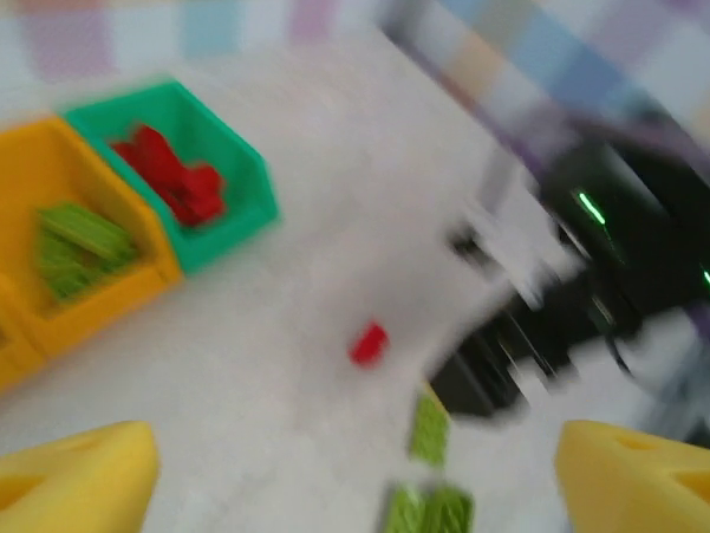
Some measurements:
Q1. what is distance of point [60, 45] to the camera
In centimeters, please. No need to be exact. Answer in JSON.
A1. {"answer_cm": 51}

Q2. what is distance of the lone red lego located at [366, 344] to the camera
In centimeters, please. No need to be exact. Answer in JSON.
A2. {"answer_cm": 43}

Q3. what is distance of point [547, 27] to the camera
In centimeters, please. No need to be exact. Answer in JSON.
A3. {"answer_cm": 69}

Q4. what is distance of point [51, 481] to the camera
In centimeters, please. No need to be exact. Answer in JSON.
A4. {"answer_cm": 7}

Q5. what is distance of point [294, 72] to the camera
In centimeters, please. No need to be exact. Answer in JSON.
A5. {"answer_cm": 69}

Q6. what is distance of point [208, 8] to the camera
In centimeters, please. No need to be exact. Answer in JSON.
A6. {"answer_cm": 59}

